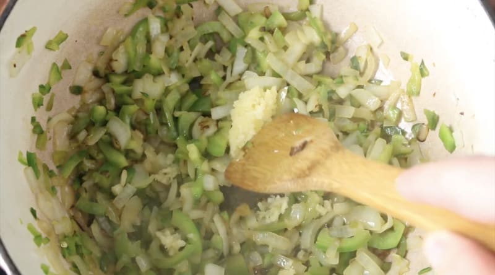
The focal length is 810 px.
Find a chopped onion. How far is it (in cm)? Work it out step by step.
Pixel: (289, 75)
Edges: (266, 57), (311, 91)
Size in pixels = √((311 - 266)² + (91 - 57)²) = 56 px
True size ≈ 2.9 cm
Depth = focal length × true size / size in pixels = 810 × 2.9 / 56 = 41.9 cm
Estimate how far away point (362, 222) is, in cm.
40.2
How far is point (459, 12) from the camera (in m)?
0.356
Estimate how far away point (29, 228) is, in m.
0.347
